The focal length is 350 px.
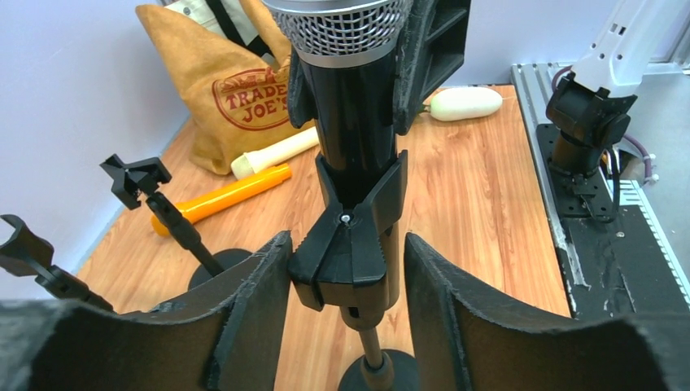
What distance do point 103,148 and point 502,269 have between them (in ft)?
2.242

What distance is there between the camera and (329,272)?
13.0 cm

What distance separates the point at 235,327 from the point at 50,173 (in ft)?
2.113

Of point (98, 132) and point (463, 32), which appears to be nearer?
point (463, 32)

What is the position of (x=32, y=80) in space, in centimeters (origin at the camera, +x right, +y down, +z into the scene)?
(-46.7, -17.4, 51.1)

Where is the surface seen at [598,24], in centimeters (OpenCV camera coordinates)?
(47.7, -33.6, 67.1)

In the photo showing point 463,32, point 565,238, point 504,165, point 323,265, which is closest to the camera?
point 323,265

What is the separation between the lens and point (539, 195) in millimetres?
519

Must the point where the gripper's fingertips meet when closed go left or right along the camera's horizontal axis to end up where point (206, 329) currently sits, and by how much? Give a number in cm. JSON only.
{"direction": "left", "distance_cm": 2.2}

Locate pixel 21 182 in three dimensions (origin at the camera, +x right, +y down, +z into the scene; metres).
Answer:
(-0.472, -0.023, 0.497)

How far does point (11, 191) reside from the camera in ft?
1.599

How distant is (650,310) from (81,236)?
811 mm

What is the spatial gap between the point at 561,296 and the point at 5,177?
0.744m

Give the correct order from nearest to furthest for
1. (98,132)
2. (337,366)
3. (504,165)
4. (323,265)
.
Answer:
1. (323,265)
2. (337,366)
3. (504,165)
4. (98,132)

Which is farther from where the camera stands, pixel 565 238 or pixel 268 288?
pixel 565 238

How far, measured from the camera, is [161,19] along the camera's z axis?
0.563 metres

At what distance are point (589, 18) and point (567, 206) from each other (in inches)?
16.75

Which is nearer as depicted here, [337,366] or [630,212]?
[337,366]

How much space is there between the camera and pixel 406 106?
0.421 feet

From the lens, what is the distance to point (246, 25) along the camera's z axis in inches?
25.95

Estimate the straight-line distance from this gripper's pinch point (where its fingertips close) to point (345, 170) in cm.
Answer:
3.0

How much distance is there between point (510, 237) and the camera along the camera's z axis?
1.575 feet

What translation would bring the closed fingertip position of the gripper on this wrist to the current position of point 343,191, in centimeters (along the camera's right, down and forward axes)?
(-0.2, -2.1, 1.1)

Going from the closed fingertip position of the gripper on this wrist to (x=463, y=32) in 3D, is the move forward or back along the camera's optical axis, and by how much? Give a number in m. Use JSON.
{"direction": "forward", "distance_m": 0.019}

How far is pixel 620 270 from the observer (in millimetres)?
421

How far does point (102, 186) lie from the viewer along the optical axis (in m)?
0.620

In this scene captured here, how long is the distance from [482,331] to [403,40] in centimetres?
10.8
